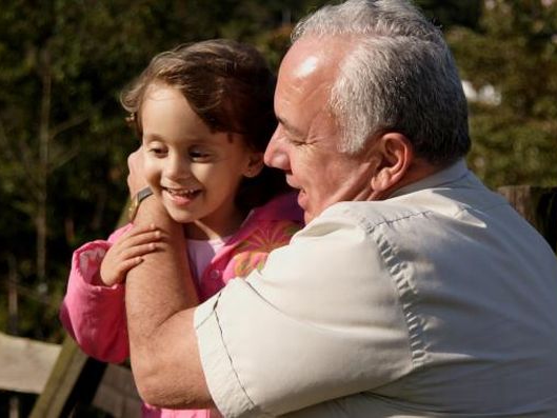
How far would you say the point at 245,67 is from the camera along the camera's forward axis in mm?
2863

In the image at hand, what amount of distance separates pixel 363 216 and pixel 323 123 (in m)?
0.28

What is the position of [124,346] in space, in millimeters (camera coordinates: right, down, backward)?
(-389, 349, -2974)

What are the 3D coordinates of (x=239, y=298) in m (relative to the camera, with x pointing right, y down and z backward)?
(-0.08, 0.18, -2.35)

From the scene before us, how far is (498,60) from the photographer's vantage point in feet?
27.1

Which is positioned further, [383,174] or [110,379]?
[110,379]

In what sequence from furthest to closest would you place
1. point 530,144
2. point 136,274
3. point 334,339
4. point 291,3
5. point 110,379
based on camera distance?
point 291,3 → point 530,144 → point 110,379 → point 136,274 → point 334,339

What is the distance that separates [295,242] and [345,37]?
1.49 ft

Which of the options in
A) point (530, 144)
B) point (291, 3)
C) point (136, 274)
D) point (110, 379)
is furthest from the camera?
point (291, 3)

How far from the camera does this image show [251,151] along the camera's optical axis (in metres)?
2.89

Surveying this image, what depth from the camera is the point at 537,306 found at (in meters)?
2.44

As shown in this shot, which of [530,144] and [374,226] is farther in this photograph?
[530,144]

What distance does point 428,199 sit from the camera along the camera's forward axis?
95.8 inches

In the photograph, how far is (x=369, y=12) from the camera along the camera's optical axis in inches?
98.6

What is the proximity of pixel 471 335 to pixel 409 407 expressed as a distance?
0.62ft

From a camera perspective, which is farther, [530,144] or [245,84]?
[530,144]

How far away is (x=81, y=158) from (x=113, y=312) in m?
4.77

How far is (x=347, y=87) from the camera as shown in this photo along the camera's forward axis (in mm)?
2433

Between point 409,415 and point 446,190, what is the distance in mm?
482

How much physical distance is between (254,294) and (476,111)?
6.17 m

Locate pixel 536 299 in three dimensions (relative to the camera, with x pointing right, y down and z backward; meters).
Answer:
(0.54, 0.19, -2.45)

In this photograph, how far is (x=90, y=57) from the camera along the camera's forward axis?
7448mm

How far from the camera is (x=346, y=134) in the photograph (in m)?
2.47
